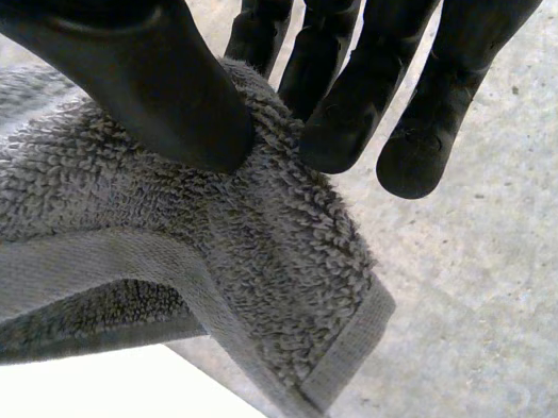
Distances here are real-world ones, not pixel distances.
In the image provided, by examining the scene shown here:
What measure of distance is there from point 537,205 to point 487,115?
14.0cm

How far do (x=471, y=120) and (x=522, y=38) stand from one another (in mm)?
128

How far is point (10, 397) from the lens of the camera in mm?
461

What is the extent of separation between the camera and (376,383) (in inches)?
24.22

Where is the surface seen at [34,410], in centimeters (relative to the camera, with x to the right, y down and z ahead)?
(-27.1, 22.3, 46.3)

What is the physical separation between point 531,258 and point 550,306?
6.7 centimetres

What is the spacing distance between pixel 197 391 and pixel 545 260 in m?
0.524

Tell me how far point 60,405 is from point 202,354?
231 mm

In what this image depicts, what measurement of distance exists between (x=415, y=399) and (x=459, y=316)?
13.5 centimetres

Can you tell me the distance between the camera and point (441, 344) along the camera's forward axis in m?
0.594

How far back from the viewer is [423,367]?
600mm

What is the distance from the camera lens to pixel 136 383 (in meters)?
0.576

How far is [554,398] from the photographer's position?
563 mm

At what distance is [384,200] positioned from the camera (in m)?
0.609

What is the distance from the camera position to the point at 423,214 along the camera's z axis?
59.8cm

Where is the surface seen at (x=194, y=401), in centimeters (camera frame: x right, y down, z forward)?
(-12.1, 27.6, 60.4)

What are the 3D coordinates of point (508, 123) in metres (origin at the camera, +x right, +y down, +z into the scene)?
(0.314, -0.117, 0.571)

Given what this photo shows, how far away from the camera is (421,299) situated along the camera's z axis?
1.968ft
